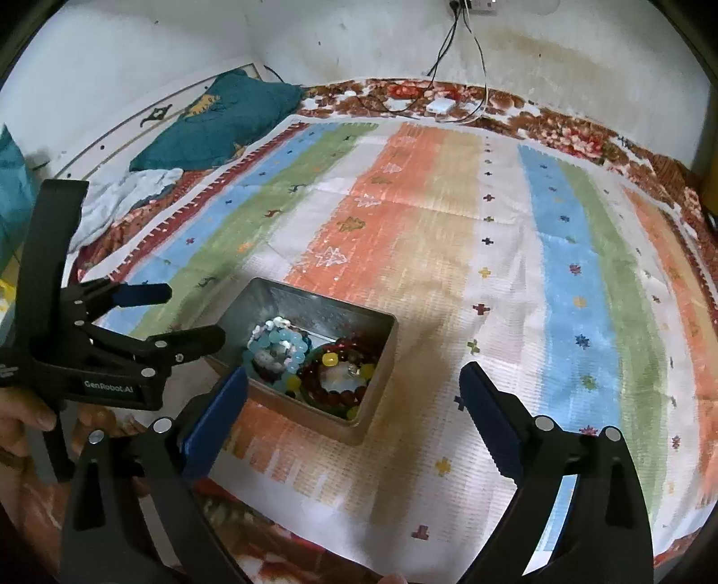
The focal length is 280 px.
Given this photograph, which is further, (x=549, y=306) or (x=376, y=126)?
(x=376, y=126)

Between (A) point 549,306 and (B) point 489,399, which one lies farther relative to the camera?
(A) point 549,306

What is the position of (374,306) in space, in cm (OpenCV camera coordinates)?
(1.7, 1.2, 29.3)

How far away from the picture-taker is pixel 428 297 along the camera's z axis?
0.294 meters

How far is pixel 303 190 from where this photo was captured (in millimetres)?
461

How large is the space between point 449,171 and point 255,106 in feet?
2.250

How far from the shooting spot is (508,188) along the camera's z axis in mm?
422

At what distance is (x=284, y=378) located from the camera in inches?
9.50

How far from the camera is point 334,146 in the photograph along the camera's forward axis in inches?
22.99

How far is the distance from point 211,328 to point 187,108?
1.042m

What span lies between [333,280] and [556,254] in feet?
1.022

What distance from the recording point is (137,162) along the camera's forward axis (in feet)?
1.913

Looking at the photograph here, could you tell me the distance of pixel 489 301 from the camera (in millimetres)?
282

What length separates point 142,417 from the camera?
8.24 inches

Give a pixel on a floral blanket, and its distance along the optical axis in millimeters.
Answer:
(560,130), 581 millimeters

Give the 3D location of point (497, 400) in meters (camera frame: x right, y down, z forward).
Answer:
(0.049, 0.037, 0.082)

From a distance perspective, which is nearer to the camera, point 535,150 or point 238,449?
point 238,449

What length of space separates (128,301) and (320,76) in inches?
47.91
